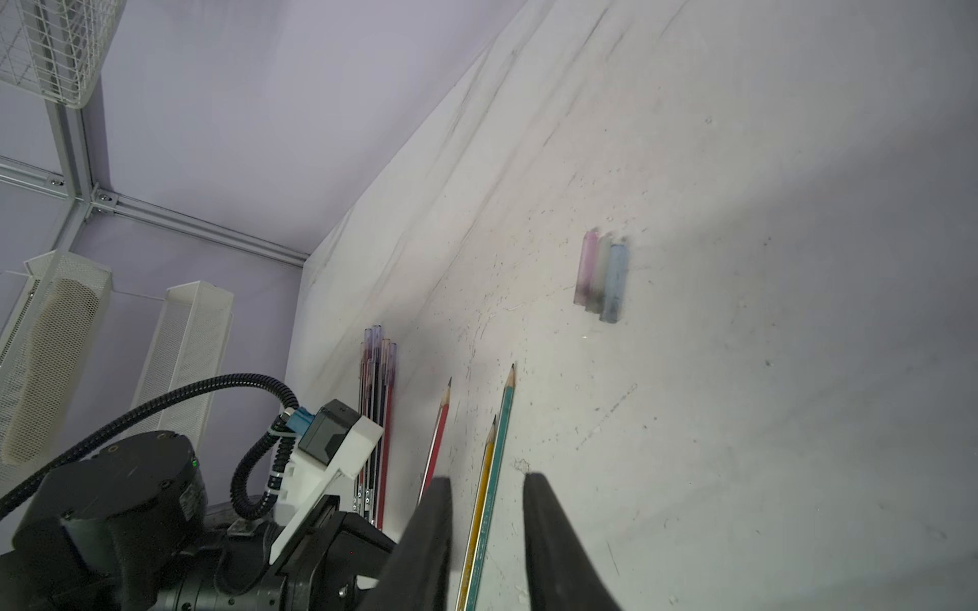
In the pointing direction, the distance still to close between the jaws and the yellow pencil near (x=490, y=442) is thirteen centimetres.
